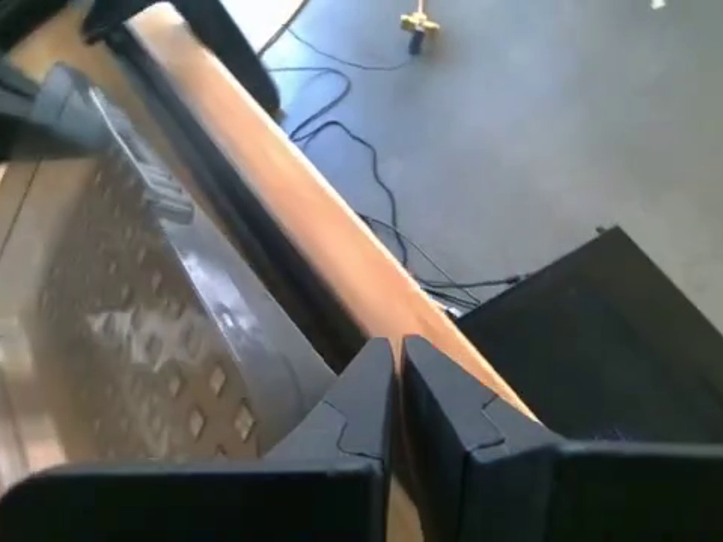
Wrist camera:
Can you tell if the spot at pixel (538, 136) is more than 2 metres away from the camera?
Nope
